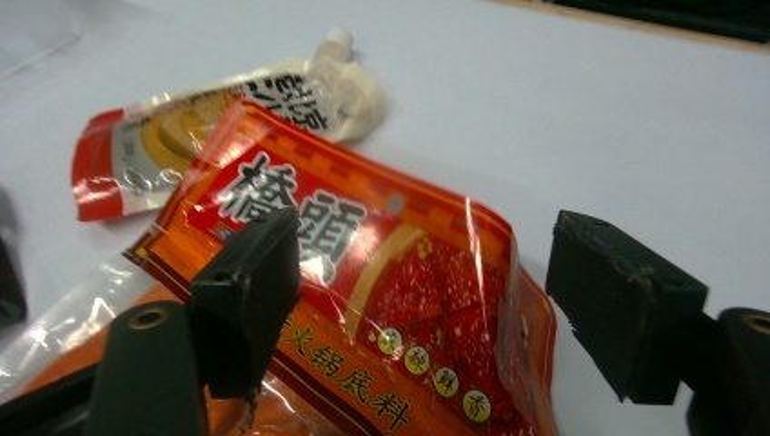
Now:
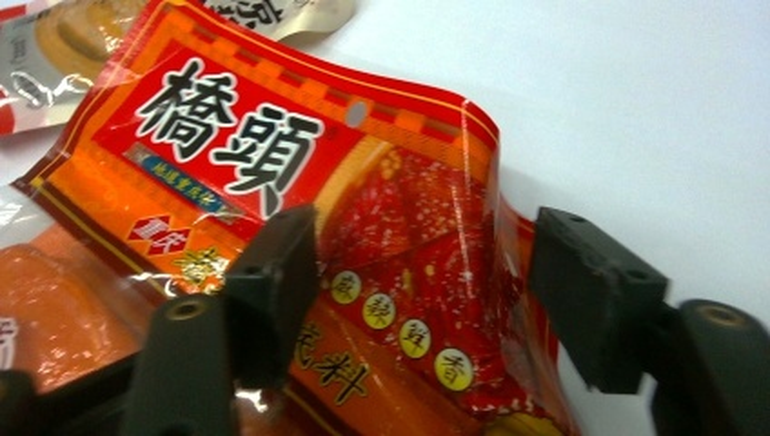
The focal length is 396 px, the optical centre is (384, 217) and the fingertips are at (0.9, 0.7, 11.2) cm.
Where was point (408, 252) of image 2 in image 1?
[440, 317]
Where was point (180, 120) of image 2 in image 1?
[252, 203]
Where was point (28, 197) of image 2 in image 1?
[136, 264]
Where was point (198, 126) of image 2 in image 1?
[267, 208]
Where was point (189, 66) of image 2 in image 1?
[259, 159]
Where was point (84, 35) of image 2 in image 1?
[177, 138]
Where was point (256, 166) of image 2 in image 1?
[315, 241]
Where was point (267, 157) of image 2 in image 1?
[323, 234]
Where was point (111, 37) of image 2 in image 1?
[198, 140]
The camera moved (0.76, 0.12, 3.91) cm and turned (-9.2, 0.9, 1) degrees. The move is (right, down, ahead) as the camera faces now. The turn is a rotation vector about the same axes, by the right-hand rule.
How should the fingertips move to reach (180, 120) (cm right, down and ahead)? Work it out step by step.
Same point in image 1: (252, 203)
Lens distortion: small
Corrected for the turn = (252, 203) rotated by (9.2, -0.9, -1) degrees = (242, 141)
Shift in x = 242 - 180 = 62 px
Pixels from centre = 242 - 384 = -142 px
Depth = (focal length · move right - pixels from centre · move ahead) / shift = (396 · 0.76 - (-142) · 3.91) / 62 = (300.96 - (-555.22)) / 62 = 856.18 / 62 = 13.8 cm
Right of the camera = (x - centre x) · depth / focal length = (180 - 384) · 13.8 / 396 = -7.1 cm
Down from the camera = (y - centre y) · depth / focal length = (120 - 217) · 13.8 / 396 = -3.4 cm
Offset = (right, down, depth) - fingertips = (-7.1, -3.4, 13.8) - (0.9, 0.7, 11.2) = (-8.0, -4.1, 2.6) cm
Between the fingers? no
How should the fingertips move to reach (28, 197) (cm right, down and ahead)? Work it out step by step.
Same point in image 1: (136, 264)
Lens distortion: small
Corrected for the turn = (136, 264) rotated by (9.2, -0.9, -1) degrees = (129, 205)
Shift in x = 129 - 28 = 101 px
Pixels from centre = 129 - 384 = -255 px
Depth = (focal length · move right - pixels from centre · move ahead) / shift = (396 · 0.76 - (-255) · 3.91) / 101 = (300.96 - (-997.05)) / 101 = 1298.01 / 101 = 12.9 cm
Right of the camera = (x - centre x) · depth / focal length = (28 - 384) · 12.9 / 396 = -11.6 cm
Down from the camera = (y - centre y) · depth / focal length = (197 - 217) · 12.9 / 396 = -0.7 cm
Offset = (right, down, depth) - fingertips = (-11.6, -0.7, 12.9) - (0.9, 0.7, 11.2) = (-12.5, -1.4, 1.7) cm
Between the fingers? no
